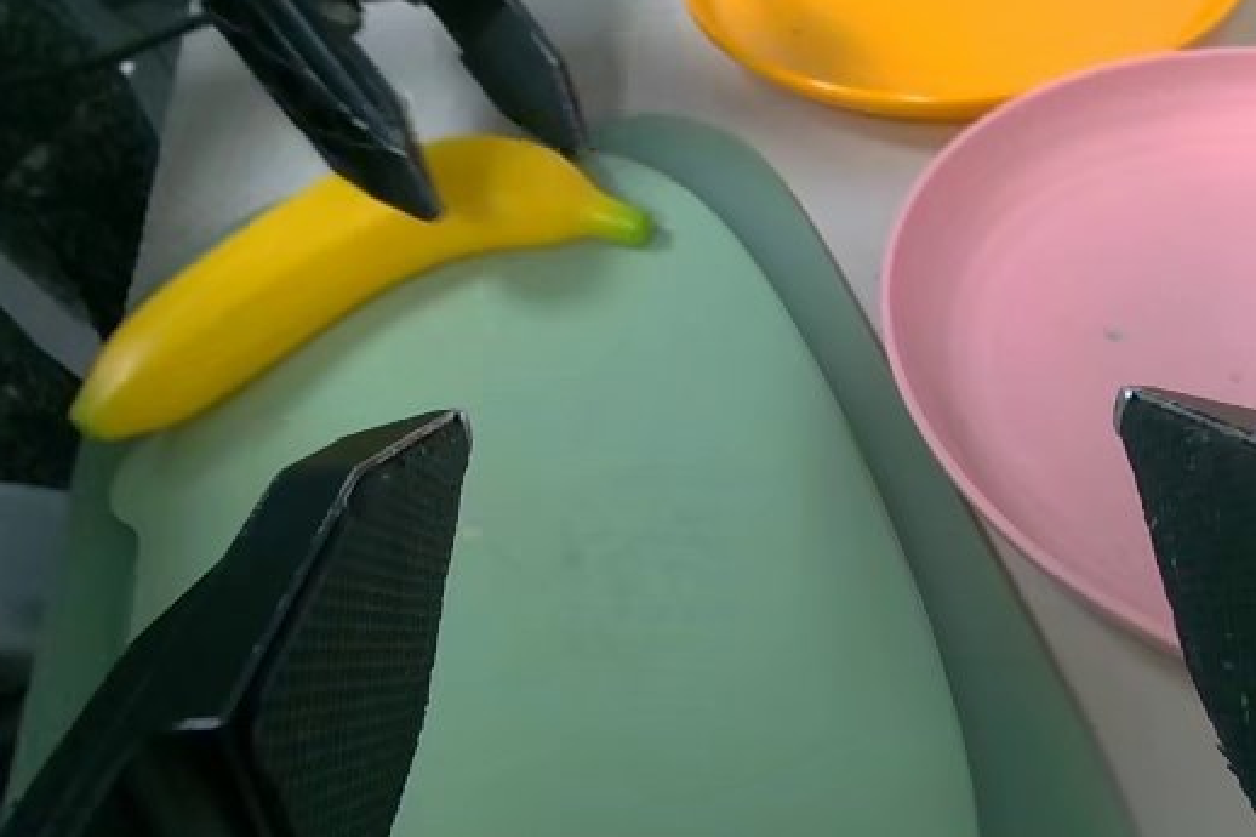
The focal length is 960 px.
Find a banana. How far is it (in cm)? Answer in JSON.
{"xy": [314, 258], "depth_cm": 26.2}
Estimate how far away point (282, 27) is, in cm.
23.5
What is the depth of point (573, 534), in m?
0.222
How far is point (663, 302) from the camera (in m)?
0.264
